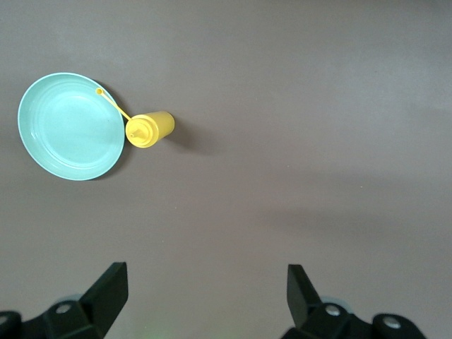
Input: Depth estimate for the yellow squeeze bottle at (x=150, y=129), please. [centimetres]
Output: 39.1 cm
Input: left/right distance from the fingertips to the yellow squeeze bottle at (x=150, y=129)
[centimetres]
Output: left 9.8 cm
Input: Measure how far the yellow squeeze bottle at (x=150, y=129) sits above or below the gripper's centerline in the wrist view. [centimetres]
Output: up 9.1 cm
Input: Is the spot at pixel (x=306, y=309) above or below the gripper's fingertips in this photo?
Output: below
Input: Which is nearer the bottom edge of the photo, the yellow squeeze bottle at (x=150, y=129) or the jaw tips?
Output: the jaw tips
